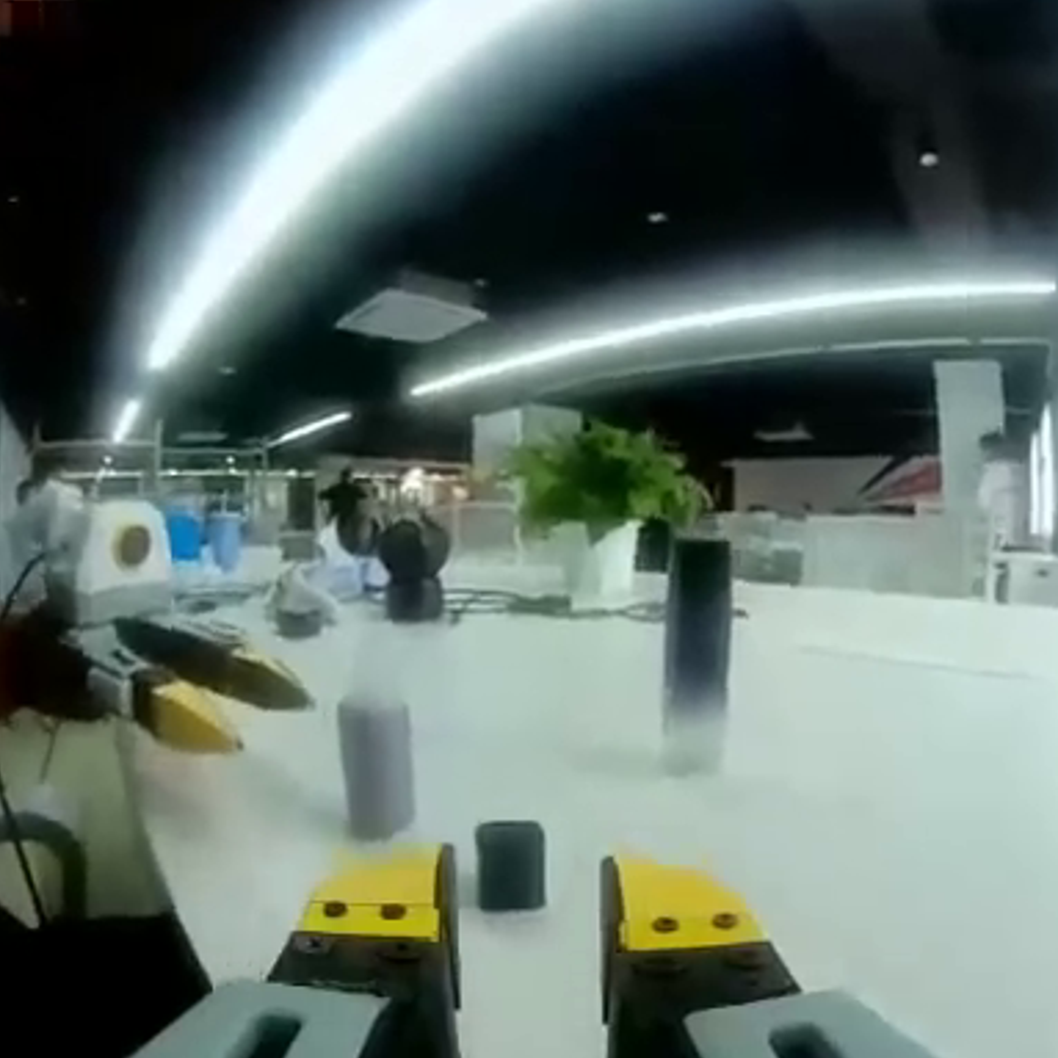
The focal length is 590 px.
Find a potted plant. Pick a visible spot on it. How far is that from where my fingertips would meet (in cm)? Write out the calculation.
Where the fingertips would meet: pixel (600, 810), depth ≈ 12.8 cm
Potted plant: pixel (595, 479), depth ≈ 103.9 cm
Ahead = object depth − fingertip depth = 103.9 − 12.8 = 91.1 cm
Right of the fingertips ≈ 6.6 cm
Down from the fingertips ≈ -22.2 cm
Total distance = √(ahead² + right² + down²) = √(91.1² + 6.6² + (-22.2)²) = 94.0 cm
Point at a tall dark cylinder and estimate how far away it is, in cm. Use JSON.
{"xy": [700, 584], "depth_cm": 28.9}
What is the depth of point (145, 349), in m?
3.838
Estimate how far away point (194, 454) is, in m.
4.721
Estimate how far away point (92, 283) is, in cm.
273.4
